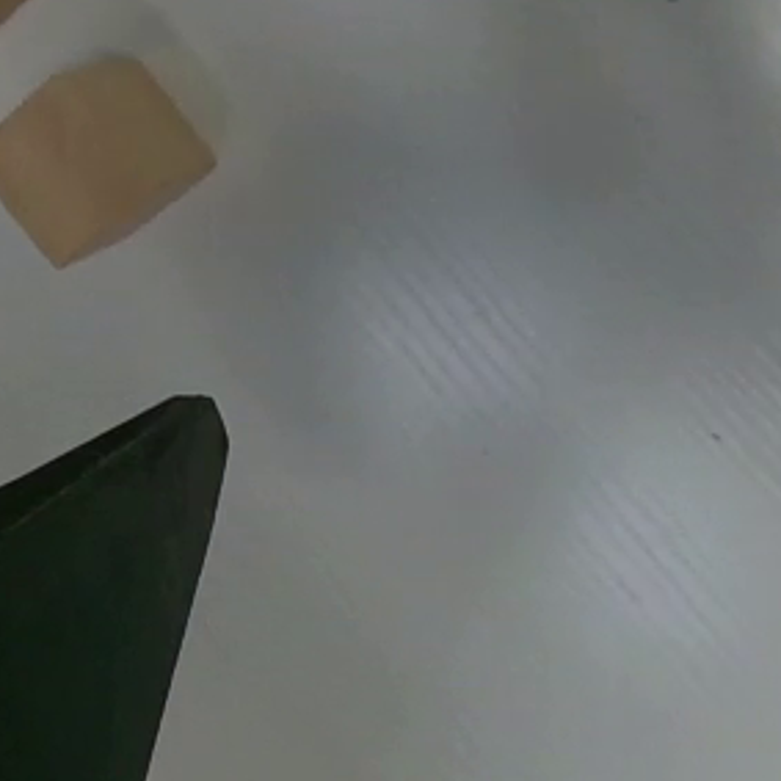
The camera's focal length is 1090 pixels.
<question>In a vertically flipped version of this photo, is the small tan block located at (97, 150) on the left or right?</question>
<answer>Left.</answer>
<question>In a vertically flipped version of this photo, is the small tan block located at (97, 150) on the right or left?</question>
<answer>Left.</answer>
